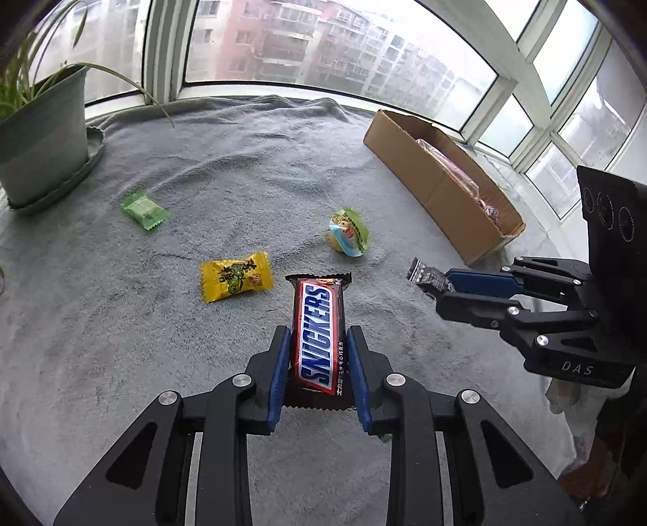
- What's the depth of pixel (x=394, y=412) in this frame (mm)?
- About 68 millimeters.
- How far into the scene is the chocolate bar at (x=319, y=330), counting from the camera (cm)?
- About 11.5 centimeters.
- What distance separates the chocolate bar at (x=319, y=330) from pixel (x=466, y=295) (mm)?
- About 90 millimeters.
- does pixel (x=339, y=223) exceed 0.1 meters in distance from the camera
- Yes.
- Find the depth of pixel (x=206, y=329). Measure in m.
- About 0.138 meters.
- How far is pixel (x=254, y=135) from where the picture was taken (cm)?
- About 26.4 centimeters.
